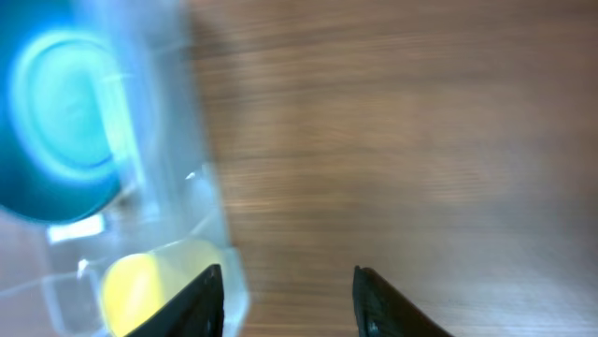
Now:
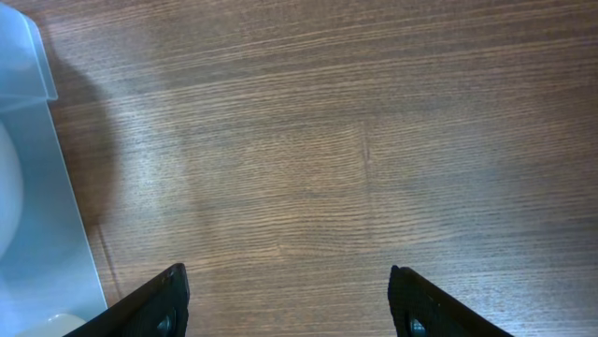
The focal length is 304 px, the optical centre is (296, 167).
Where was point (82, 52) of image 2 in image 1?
[221, 15]
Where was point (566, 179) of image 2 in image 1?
out of view
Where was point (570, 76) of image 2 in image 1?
out of view
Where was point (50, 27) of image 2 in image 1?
out of view
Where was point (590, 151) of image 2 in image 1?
out of view
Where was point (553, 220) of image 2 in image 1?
out of view
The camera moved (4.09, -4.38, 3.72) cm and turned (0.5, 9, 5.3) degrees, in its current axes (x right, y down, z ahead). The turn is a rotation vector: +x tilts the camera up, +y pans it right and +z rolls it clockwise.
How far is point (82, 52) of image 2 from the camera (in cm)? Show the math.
Match in image 1: (221, 15)
Lens distortion: small
Without the rotation = (221, 15) rotated by (-0.5, -9, -5.3) degrees = (154, 20)
Parallax in x = 154 - 82 = 72 px
Pixels from centre = 154 - 296 = -142 px
Depth = (focal length * move right - pixels from centre * move ahead) / parallax = (304 * 4.09 - (-142) * 3.72) / 72 = (1243.36 - (-528.24)) / 72 = 1771.6 / 72 = 24.6 cm
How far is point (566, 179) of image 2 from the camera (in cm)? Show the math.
Match in image 1: out of view, so can't triangulate
Depth by eye ≈ 22.7 cm
